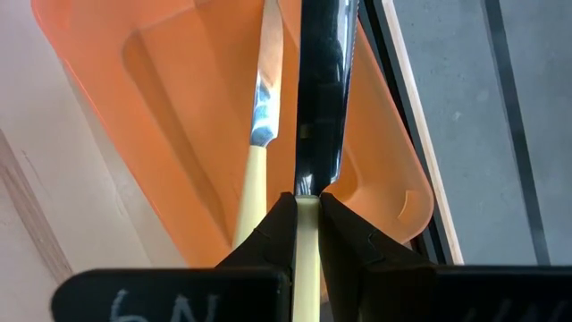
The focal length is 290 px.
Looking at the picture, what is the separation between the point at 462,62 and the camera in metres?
1.135

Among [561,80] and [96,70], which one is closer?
[96,70]

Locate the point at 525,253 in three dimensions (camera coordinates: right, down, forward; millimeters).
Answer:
(1079, 418, 1276)

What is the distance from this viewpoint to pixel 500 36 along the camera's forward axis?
3.823ft

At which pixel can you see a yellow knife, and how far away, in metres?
(306, 241), 0.102 metres

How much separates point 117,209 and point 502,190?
147.7 centimetres

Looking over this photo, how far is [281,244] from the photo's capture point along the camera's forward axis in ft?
0.221

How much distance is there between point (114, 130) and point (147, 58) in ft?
0.164

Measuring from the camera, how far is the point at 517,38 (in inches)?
46.63

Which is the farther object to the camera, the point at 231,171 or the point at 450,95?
the point at 450,95

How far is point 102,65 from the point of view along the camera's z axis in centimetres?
17.7

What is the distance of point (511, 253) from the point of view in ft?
4.129

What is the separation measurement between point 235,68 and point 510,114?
1.421 m

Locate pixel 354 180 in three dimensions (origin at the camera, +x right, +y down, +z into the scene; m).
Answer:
(0.054, 0.015, 0.218)

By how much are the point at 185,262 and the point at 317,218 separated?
133 mm

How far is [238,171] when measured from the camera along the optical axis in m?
0.204

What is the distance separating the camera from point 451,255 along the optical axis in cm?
22.6
